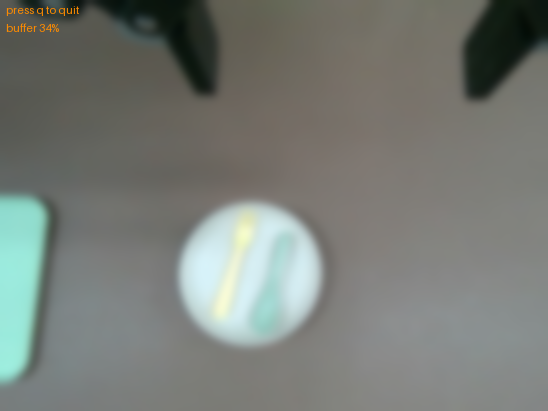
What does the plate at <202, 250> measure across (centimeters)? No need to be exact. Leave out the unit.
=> 20
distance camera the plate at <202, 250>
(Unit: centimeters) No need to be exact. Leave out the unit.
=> 61
